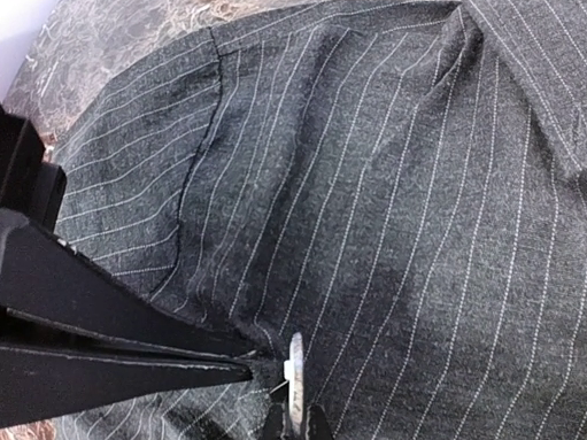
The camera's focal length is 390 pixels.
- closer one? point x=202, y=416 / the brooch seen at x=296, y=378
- the brooch seen at x=296, y=378
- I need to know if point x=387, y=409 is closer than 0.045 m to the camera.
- no
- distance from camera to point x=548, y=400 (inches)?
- 3 in
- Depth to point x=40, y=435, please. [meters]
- 0.20 m
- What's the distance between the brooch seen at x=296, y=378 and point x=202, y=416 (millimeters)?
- 71 mm
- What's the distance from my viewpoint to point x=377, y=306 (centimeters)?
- 11 cm
